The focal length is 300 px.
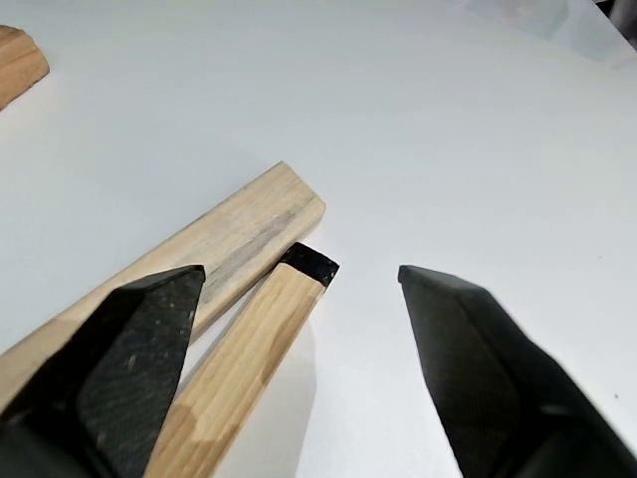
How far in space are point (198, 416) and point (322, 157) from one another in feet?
0.516

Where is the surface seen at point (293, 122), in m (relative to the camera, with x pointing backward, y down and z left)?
(-0.209, -0.092, 0.013)

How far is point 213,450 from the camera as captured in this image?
0.325 ft

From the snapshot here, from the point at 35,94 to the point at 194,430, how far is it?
0.692 ft

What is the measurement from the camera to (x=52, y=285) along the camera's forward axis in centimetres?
12.1

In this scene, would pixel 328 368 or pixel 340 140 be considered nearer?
pixel 328 368

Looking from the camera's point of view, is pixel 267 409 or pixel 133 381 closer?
pixel 133 381

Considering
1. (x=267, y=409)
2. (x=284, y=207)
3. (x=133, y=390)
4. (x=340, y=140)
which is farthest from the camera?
(x=340, y=140)

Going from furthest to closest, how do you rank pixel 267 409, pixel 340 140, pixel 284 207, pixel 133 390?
pixel 340 140
pixel 284 207
pixel 267 409
pixel 133 390

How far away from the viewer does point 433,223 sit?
0.588ft

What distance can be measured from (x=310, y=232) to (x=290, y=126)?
8.9cm

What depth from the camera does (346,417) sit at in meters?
0.119

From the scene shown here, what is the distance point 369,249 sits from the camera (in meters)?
0.162

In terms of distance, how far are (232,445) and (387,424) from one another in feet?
0.196

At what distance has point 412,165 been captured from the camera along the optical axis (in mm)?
207

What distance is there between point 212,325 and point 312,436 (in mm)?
60

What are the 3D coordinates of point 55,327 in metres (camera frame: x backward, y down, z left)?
(-0.103, 0.024, 0.088)

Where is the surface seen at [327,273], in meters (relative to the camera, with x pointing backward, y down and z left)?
(-0.143, 0.008, -0.007)

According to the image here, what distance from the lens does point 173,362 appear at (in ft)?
0.265

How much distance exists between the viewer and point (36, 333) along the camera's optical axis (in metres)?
0.102

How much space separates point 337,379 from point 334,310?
3.0 cm

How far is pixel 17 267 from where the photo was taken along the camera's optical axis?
123 millimetres
